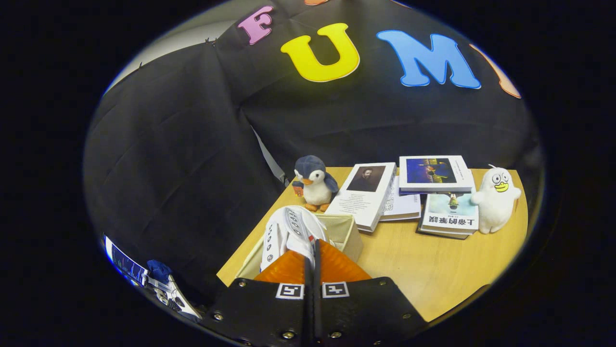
Q1. Say the depth of the spot at column 247, row 199.
[A] 100.8 centimeters
[B] 160.0 centimeters
A1. [A]

Q2. Please identify which of the open beige storage box at column 350, row 236 and the penguin plush at column 314, row 183 is nearest the camera.
[A] the open beige storage box
[B] the penguin plush
A2. [A]

Q3. Please report the distance between the lens and the spot at column 180, row 169.
[A] 67.8 centimeters
[B] 95.8 centimeters
A3. [A]

Q4. Is the white shoe at column 288, row 231 or is the spot at column 350, row 143 the farther one from the camera?
[A] the white shoe at column 288, row 231
[B] the spot at column 350, row 143
A4. [B]

Q5. How far is the spot at column 180, row 169 located from the penguin plush at column 314, row 183?
[A] 45.6 centimeters
[B] 26.1 centimeters
[C] 79.6 centimeters
A5. [C]

Q6. Distance of the spot at column 247, row 199 relative to the spot at column 402, row 162?
[A] 140.6 centimeters
[B] 94.4 centimeters
[C] 209.4 centimeters
A6. [B]

Q7. Distance of the open beige storage box at column 350, row 236 relative to the white shoe at column 288, row 231?
[A] 38.4 centimeters
[B] 56.4 centimeters
[C] 17.7 centimeters
[D] 26.1 centimeters
A7. [C]

Q8. Depth reading at the spot at column 311, row 210?
[A] 60.4 centimeters
[B] 43.0 centimeters
[C] 30.6 centimeters
A8. [A]

